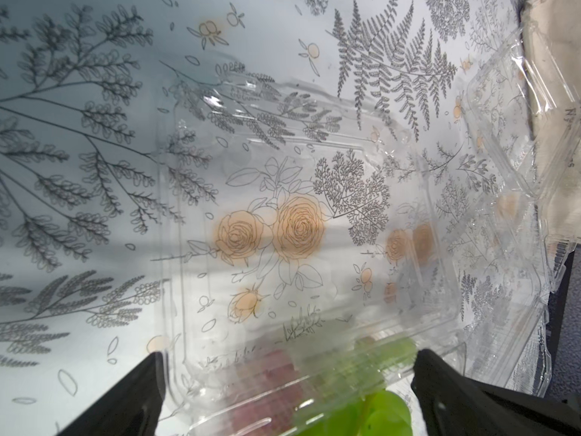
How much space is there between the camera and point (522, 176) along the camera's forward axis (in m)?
0.37

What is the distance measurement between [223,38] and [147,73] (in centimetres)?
4.2

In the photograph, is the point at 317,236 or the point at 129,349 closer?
the point at 129,349

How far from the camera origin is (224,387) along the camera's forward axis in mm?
150

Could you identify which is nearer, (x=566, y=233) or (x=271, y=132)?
(x=271, y=132)

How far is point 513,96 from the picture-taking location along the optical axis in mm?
323

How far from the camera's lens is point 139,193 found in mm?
116

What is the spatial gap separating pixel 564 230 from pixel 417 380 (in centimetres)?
52.2

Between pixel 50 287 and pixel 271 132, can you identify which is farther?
pixel 271 132

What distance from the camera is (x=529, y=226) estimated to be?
1.336 feet

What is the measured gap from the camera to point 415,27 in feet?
0.68

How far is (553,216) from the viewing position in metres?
0.42

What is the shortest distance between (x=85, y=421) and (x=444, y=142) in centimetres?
29.8

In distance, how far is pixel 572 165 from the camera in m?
0.36

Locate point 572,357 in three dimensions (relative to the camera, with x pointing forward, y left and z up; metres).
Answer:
(0.529, -0.578, -0.268)

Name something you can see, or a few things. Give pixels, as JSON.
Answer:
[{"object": "empty clear container", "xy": [502, 121]}]

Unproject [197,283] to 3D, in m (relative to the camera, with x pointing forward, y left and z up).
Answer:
(0.135, 0.049, -0.033)

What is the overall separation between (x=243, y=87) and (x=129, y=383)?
5.09 inches
